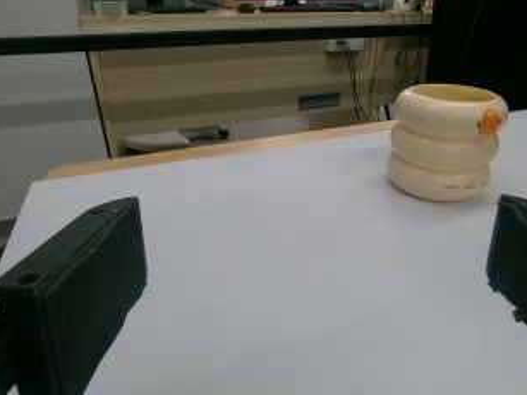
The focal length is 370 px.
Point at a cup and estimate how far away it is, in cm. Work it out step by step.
Location: (445, 141)
Opposite edges: (390, 134), (497, 150)
Apparent span = √((497 - 390)² + (150 - 134)²) = 108 px
Real span ≈ 9.9 cm
Depth = focal length × real span / apparent span = 370 × 9.9 / 108 = 33.9 cm
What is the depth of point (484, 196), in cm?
38.4
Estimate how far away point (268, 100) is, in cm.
159.9
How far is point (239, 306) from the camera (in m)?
0.247
